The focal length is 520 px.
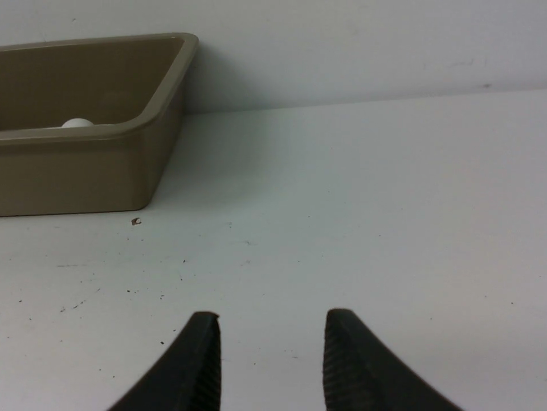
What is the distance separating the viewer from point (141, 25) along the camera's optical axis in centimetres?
55.0

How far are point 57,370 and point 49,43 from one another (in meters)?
0.38

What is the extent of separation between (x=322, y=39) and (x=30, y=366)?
1.361ft

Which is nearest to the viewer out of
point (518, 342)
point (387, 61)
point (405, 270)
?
point (518, 342)

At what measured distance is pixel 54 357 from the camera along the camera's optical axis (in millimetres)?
318

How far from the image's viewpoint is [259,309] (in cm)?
33.8

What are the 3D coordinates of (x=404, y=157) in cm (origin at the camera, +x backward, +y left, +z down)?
(-47.9, -11.9, -4.3)

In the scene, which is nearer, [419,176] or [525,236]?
[525,236]

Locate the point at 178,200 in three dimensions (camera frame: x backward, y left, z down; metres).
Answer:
(-0.452, 0.084, -0.004)

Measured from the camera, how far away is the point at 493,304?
1.072ft

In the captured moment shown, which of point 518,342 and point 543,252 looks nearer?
point 518,342

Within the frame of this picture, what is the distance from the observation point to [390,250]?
1.233 ft

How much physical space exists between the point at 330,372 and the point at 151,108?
32.5 centimetres

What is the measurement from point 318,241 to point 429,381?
13.5cm

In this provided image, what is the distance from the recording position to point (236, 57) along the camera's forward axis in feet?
1.85

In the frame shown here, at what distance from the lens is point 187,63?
0.48 meters

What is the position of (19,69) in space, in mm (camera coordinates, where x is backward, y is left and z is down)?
(-559, 277, -148)

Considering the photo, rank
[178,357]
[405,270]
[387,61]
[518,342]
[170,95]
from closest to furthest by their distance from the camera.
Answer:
[178,357] < [518,342] < [405,270] < [170,95] < [387,61]

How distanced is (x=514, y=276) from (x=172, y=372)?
31.2 centimetres

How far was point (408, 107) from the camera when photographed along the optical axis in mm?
561

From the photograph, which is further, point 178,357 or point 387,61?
point 387,61

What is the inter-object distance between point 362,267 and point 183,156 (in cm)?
23.6

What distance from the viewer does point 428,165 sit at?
464 millimetres
